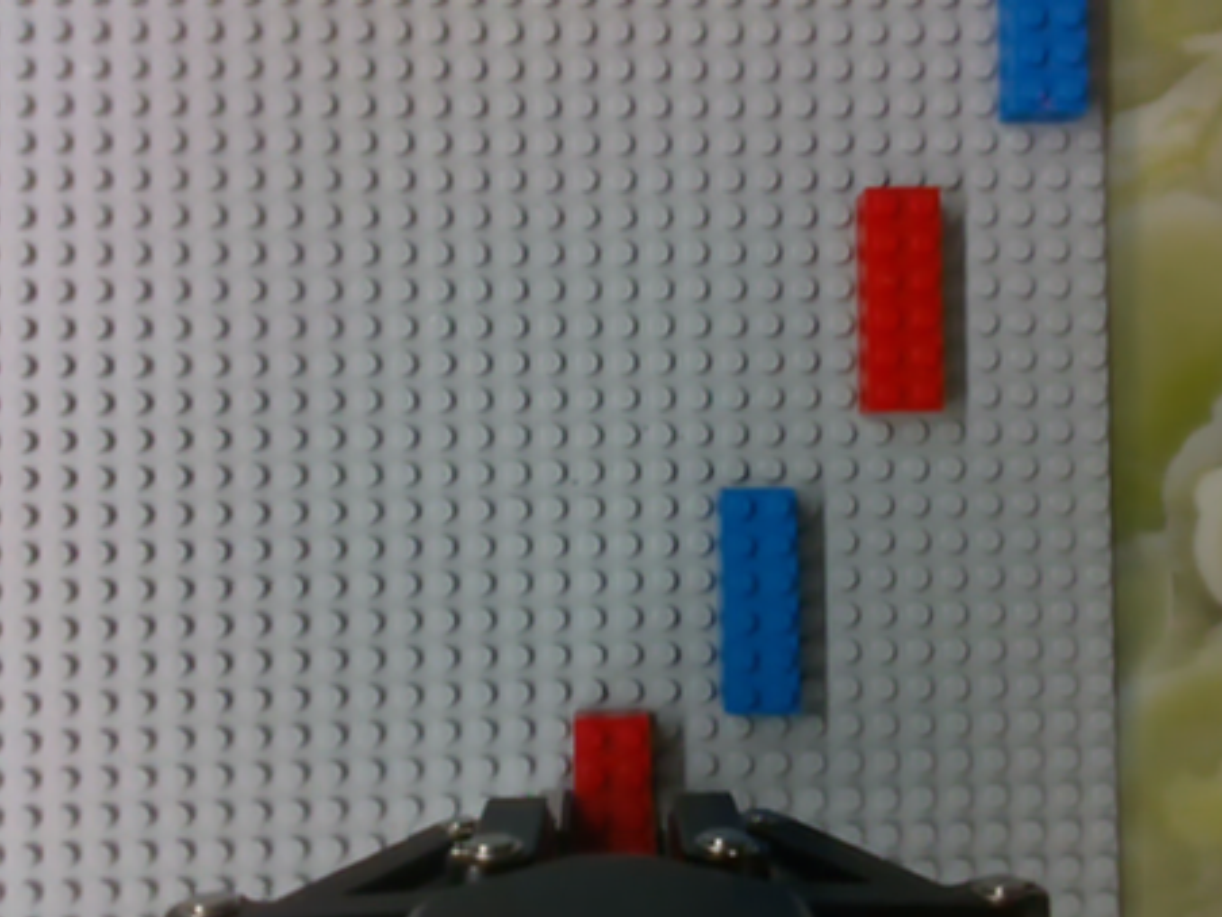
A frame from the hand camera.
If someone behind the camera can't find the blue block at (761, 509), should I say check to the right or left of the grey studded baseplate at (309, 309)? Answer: right
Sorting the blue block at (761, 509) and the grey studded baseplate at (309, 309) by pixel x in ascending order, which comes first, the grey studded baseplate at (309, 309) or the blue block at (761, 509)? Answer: the grey studded baseplate
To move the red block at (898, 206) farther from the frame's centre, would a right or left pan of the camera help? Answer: left
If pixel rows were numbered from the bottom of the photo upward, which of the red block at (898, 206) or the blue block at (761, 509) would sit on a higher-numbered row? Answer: the red block
